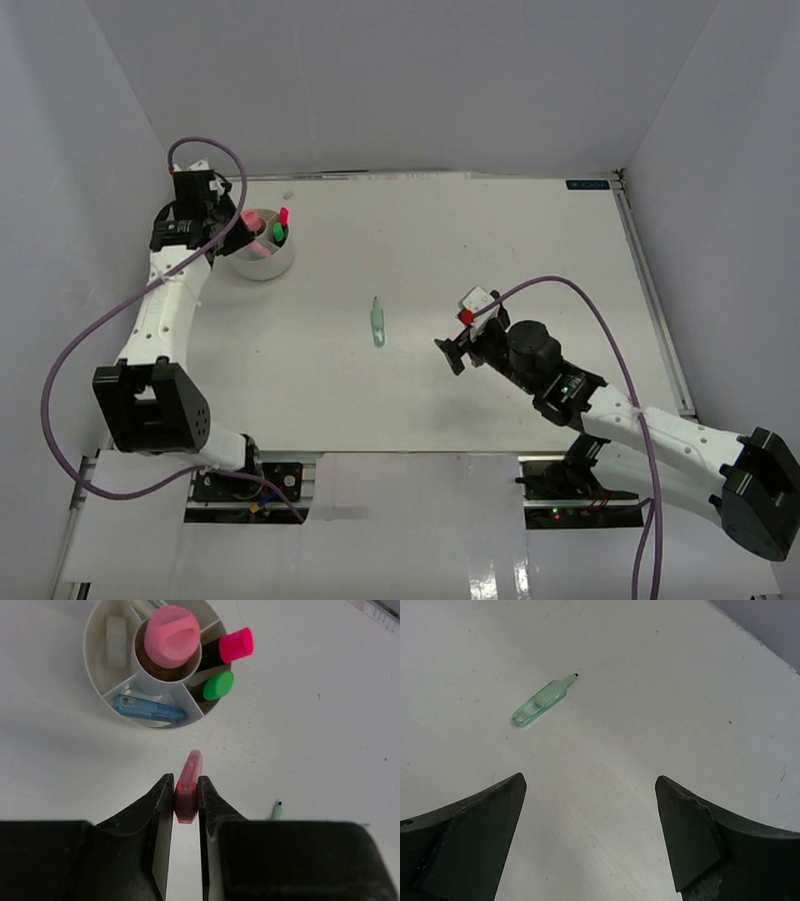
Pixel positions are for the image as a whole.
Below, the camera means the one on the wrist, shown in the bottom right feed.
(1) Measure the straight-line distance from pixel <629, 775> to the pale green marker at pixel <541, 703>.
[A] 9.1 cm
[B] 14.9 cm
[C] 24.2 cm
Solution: B
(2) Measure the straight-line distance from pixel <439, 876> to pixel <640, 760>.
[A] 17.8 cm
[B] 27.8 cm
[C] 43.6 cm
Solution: B
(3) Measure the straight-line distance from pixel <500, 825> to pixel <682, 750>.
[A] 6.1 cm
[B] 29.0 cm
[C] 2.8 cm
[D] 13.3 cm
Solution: B
